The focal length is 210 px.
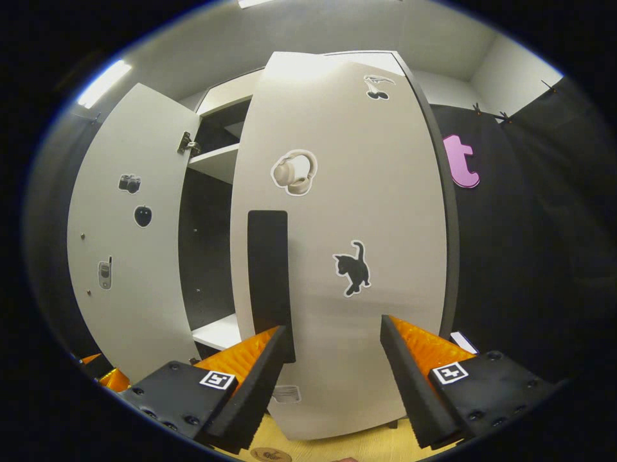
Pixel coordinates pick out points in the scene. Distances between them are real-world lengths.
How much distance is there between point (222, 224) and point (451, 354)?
1.936ft

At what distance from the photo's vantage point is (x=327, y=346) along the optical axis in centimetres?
22.3

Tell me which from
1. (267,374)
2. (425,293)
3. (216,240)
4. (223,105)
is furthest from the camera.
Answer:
(216,240)

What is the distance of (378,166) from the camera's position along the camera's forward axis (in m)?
0.230

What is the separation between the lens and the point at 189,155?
1.319 ft

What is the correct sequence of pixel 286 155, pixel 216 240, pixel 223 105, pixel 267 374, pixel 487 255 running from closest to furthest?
pixel 267 374, pixel 286 155, pixel 223 105, pixel 216 240, pixel 487 255

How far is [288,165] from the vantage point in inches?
9.67

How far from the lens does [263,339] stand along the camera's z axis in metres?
0.127

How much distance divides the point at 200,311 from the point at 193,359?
0.484 feet

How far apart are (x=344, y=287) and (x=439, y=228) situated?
0.463 feet

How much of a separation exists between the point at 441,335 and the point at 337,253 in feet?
0.628

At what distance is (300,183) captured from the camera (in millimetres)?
242

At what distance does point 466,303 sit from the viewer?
628 millimetres

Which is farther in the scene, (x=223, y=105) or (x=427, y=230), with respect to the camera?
(x=223, y=105)

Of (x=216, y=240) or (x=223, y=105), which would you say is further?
(x=216, y=240)

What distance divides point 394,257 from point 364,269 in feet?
0.127

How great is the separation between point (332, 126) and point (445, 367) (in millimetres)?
297

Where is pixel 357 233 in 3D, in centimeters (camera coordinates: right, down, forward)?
(5.6, 0.4, 22.8)

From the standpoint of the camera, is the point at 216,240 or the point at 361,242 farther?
the point at 216,240

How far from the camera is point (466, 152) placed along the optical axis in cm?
68.1

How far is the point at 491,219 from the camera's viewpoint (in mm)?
621

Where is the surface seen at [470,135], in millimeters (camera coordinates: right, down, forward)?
(786, -560, 682)

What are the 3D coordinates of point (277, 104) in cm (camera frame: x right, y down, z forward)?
(-5.3, -21.7, 25.7)
